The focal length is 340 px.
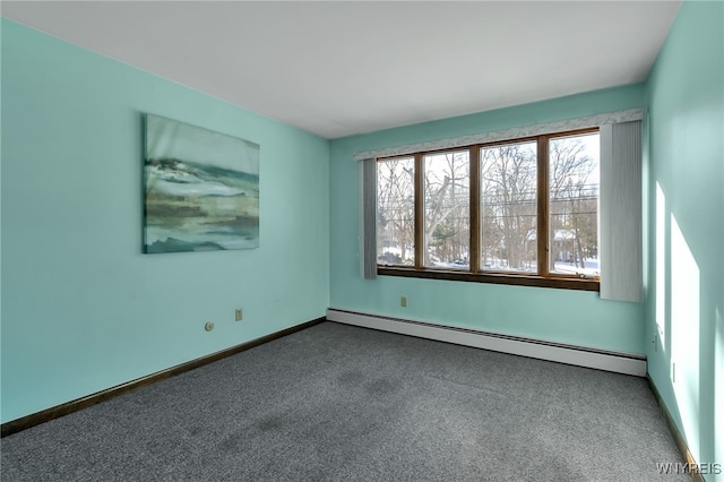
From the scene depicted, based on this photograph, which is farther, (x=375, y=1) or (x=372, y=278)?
(x=372, y=278)

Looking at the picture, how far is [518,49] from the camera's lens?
234cm

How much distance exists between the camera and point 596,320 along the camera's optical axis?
304cm

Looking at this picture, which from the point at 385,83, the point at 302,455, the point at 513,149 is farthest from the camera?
the point at 513,149

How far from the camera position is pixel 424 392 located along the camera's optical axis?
2572 millimetres

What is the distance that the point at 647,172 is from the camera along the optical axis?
2.71 meters

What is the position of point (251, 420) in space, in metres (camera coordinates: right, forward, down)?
(-0.71, 2.19, 1.15)

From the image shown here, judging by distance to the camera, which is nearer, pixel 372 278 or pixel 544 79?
pixel 544 79

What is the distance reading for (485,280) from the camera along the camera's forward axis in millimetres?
3576

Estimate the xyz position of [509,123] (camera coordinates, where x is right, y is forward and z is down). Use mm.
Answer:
(1482, 3422, -1175)

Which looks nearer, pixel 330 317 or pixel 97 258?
pixel 97 258

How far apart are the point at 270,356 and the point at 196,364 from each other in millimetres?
653

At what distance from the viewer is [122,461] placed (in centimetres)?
180

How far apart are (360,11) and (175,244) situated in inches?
88.0

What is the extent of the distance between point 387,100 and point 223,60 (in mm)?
1464

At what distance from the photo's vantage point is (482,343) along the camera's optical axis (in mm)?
3527

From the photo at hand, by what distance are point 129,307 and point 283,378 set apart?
130cm

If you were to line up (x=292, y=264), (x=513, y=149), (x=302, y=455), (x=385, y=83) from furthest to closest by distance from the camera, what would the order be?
(x=292, y=264)
(x=513, y=149)
(x=385, y=83)
(x=302, y=455)

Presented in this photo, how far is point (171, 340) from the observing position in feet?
9.39

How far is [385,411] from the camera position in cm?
230

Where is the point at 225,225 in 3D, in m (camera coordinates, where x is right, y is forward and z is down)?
(-1.30, 3.26, -0.15)

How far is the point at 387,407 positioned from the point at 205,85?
2.98m

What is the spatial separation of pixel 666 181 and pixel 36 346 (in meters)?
4.11
